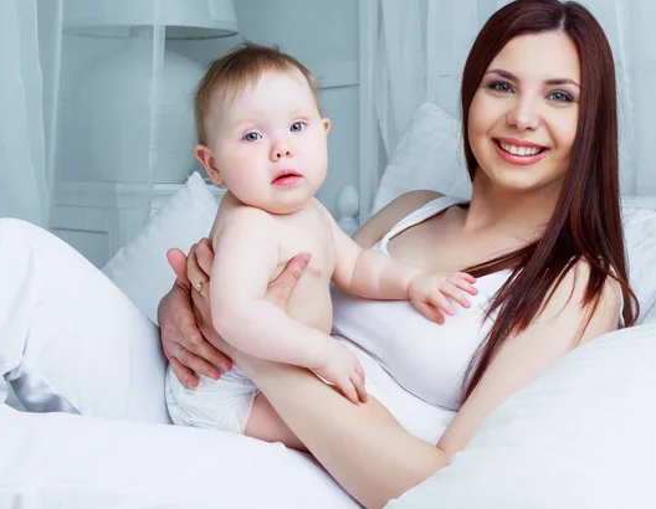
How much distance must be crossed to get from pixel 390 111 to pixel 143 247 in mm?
697

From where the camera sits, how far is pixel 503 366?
1212 millimetres

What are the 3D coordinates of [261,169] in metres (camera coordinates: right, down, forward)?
(-0.09, -0.11, 1.26)

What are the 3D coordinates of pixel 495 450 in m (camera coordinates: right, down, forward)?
(0.15, 0.18, 0.85)

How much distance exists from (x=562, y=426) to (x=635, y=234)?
771 millimetres

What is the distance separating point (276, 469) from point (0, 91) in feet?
3.86

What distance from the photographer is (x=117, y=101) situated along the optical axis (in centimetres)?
217

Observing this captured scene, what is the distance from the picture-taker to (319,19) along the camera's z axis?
2658 millimetres

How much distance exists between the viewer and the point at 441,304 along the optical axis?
4.37 feet

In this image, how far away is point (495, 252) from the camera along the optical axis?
4.86 ft

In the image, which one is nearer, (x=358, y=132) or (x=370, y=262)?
(x=370, y=262)

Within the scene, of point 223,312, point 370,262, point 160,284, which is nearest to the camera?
point 223,312

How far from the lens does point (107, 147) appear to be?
220 cm

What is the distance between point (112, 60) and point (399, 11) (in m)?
0.68

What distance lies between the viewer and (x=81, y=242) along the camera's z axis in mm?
2447

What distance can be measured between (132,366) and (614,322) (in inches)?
26.9

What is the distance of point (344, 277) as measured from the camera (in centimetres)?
146

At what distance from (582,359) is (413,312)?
455 mm

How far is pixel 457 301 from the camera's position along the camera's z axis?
4.31ft

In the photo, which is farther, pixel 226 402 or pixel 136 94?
pixel 136 94

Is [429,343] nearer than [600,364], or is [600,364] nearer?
[600,364]

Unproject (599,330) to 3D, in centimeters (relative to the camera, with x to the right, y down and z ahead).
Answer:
(36, 10, 124)

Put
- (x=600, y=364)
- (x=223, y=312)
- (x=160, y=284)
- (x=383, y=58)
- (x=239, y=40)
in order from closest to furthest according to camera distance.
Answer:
(x=600, y=364), (x=223, y=312), (x=160, y=284), (x=383, y=58), (x=239, y=40)
